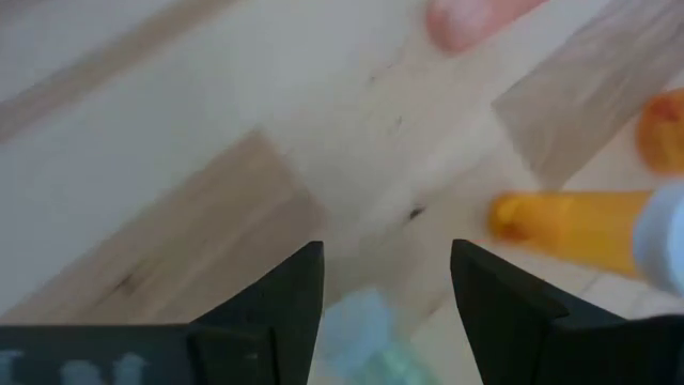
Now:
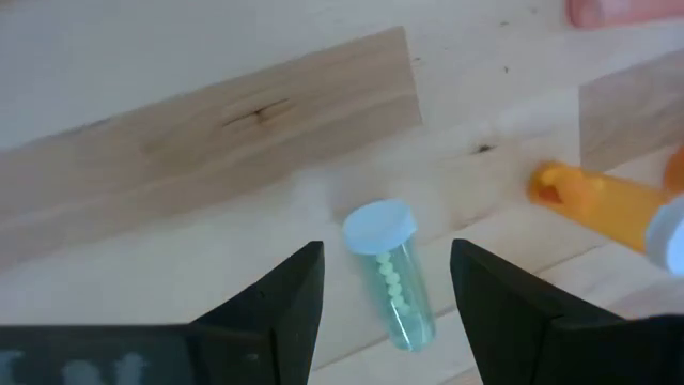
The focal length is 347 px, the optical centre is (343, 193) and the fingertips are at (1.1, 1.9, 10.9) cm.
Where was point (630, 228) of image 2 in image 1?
[614, 249]
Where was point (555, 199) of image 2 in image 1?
[519, 237]
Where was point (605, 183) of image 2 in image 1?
[570, 199]
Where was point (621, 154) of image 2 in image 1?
[579, 154]
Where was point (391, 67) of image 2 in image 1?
[264, 173]
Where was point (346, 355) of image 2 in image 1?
out of view
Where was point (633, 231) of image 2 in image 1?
[618, 252]
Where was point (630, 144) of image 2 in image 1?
[583, 139]
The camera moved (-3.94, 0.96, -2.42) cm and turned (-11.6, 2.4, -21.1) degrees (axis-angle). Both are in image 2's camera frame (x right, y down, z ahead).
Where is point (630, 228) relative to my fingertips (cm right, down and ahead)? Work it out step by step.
Match in image 1: (614, 249)
Lens distortion: small
Without the rotation = (614, 249) rotated by (11.6, -2.4, 21.1) degrees = (559, 264)
Parallax in x = 559 - 630 = -71 px
Pixels from centre = 559 - 343 = 216 px
Depth = (focal length * move right - pixels from centre * move ahead) / parallax = (347 * (-3.94) - 216 * (-2.42)) / (-71) = (-1367.18 - (-522.72)) / (-71) = -844.46 / (-71) = 11.9 cm
Right of the camera: about 10.0 cm
Down from the camera: about 1.2 cm
Offset = (right, down, depth) - fingertips = (10.0, 1.2, 11.9) - (1.1, 1.9, 10.9) = (8.9, -0.7, 1.0) cm
Is that point where the fingertips would close? no
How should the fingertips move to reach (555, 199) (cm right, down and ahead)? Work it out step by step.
Match in image 1: (519, 237)
Lens distortion: small
Without the rotation = (519, 237) rotated by (11.6, -2.4, 21.1) degrees = (484, 223)
Parallax in x = 484 - 555 = -71 px
Pixels from centre = 484 - 343 = 141 px
Depth = (focal length * move right - pixels from centre * move ahead) / parallax = (347 * (-3.94) - 141 * (-2.42)) / (-71) = (-1367.18 - (-341.22)) / (-71) = -1025.96 / (-71) = 14.5 cm
Right of the camera: about 9.0 cm
Down from the camera: about 0.2 cm
Offset = (right, down, depth) - fingertips = (9.0, 0.2, 14.5) - (1.1, 1.9, 10.9) = (7.9, -1.7, 3.6) cm
Is that point where the fingertips would close? no
